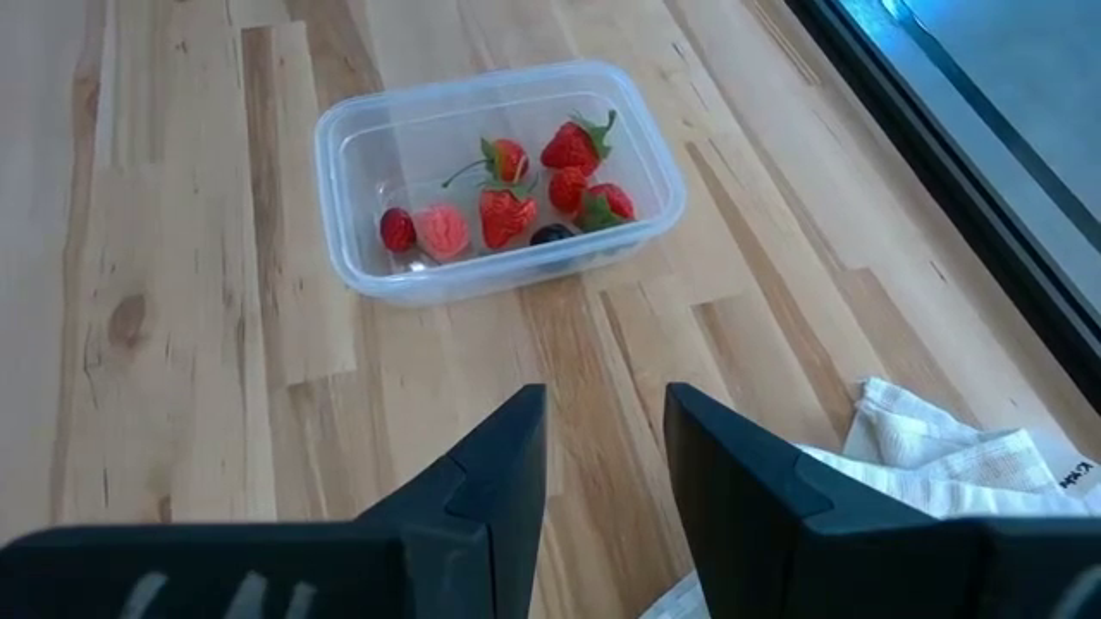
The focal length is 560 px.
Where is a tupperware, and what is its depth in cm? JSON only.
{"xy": [399, 136], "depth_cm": 31.7}
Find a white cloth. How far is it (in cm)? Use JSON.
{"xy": [960, 471], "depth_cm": 25.1}
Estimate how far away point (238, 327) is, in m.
0.285
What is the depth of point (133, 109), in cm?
34.6
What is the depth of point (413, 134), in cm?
32.0
